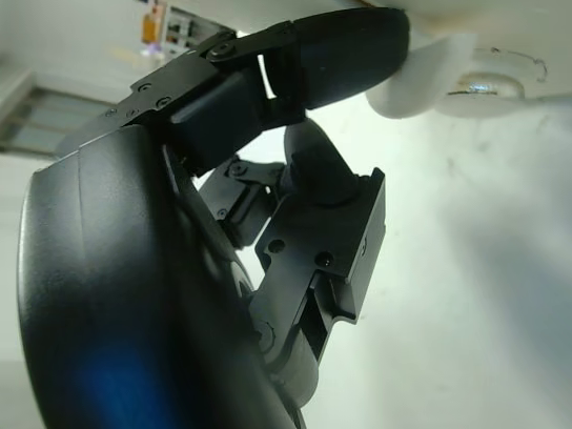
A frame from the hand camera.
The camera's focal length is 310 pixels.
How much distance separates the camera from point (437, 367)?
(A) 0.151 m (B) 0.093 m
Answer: A
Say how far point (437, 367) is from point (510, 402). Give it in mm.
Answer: 30 mm.
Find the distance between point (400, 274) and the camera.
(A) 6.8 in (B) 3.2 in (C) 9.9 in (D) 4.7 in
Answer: A
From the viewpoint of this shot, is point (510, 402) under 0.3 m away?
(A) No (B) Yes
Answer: B
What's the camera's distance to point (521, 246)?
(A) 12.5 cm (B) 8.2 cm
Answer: A
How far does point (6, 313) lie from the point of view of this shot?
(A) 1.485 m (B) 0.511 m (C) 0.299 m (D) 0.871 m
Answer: A
